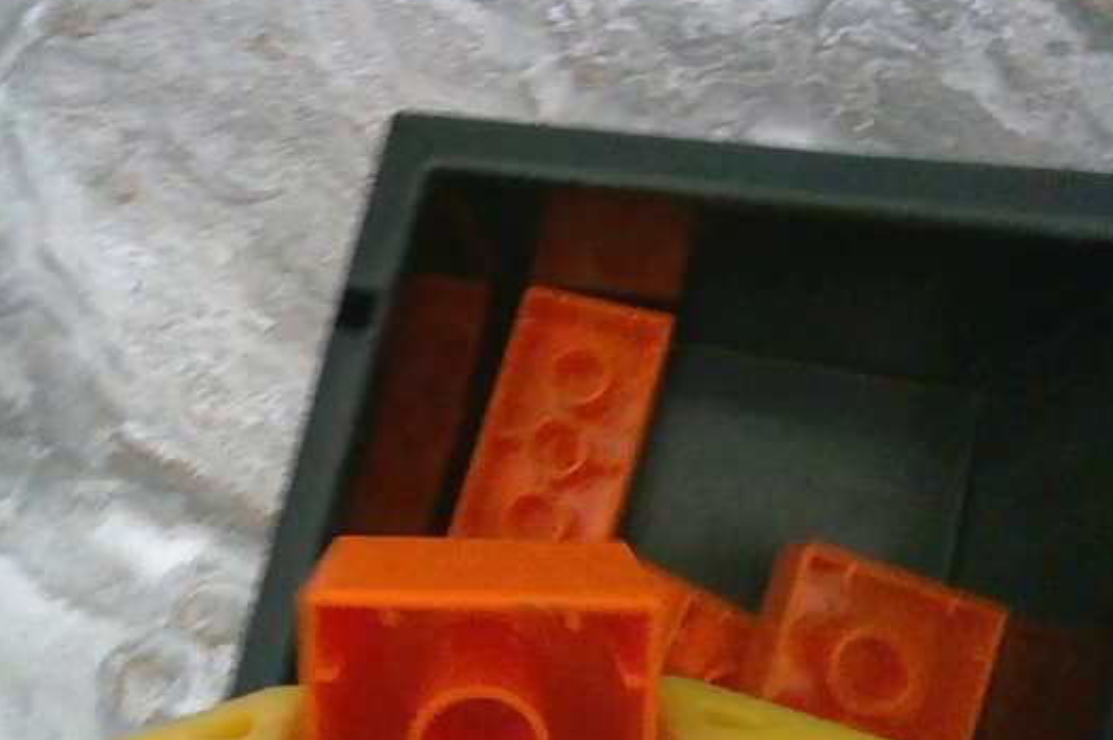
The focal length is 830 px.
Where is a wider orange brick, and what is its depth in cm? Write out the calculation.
Pixel: (483, 673)
Edges: (305, 726), (654, 726)
Size in pixels = 654 − 305 = 349 px
Physical size ≈ 3.2 cm
Depth = focal length × physical size ÷ size in pixels = 830 × 3.2 ÷ 349 = 7.6 cm
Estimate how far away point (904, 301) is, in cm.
13.4
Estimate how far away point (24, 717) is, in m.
0.225
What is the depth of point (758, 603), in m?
0.175
